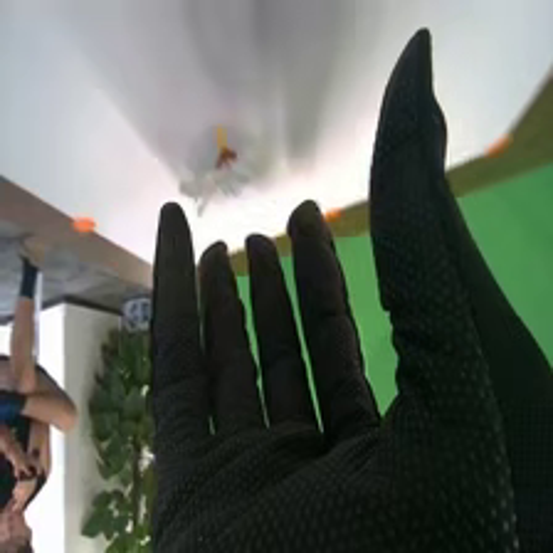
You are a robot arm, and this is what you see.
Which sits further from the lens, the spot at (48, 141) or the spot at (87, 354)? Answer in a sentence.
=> The spot at (87, 354) lies farther out.
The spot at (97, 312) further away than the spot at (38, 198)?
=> yes
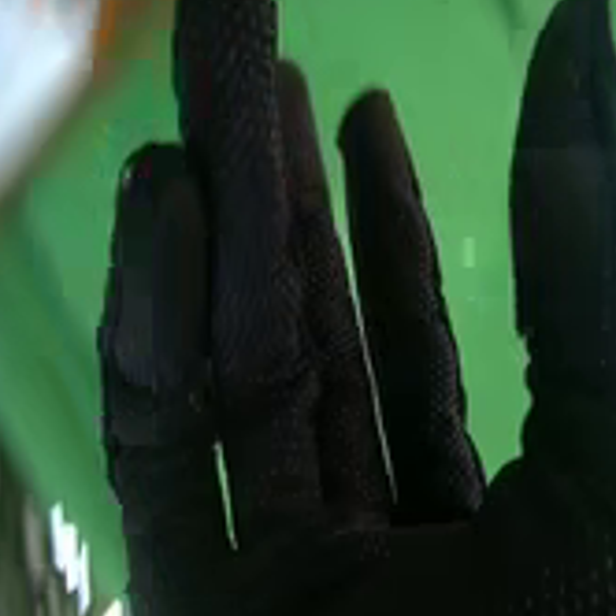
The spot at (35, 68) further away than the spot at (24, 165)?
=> no
